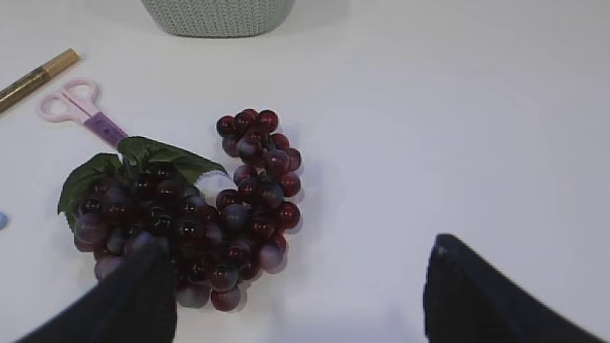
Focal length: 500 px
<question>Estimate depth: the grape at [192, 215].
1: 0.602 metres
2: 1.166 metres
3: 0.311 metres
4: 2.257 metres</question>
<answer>3</answer>
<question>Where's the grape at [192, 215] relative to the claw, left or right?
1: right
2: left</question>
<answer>2</answer>
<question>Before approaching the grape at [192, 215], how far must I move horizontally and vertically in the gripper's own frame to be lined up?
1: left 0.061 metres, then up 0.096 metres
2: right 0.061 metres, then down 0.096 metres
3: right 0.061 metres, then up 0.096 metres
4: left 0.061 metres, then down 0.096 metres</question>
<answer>4</answer>
